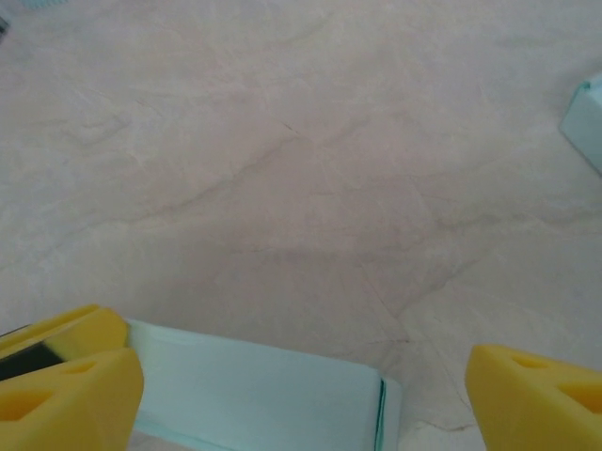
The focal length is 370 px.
Work out how far the paper box seen at (x=254, y=395) is from the camera's viewpoint. Use a full sentence.
=> The camera is separated from the paper box seen at (x=254, y=395) by 14.6 centimeters.
Say which is more distant from the camera: the spot at pixel (x=84, y=402) or the spot at pixel (x=41, y=38). Use a full sentence.
=> Ranking the spot at pixel (x=84, y=402) and the spot at pixel (x=41, y=38) by depth, the farther comes out as the spot at pixel (x=41, y=38).
From the camera, how far is the spot at pixel (x=366, y=32)? Use a full sentence.
=> The scene depth at the spot at pixel (x=366, y=32) is 34.2 centimeters.
From the camera, how far is the spot at pixel (x=416, y=71)? Use a full sentence.
=> As far as I can tell, the spot at pixel (x=416, y=71) is 30.8 centimeters from the camera.
What depth does the camera see the spot at pixel (x=389, y=204) at? Use a full sentence.
=> From the lens, the spot at pixel (x=389, y=204) is about 27.1 centimeters away.
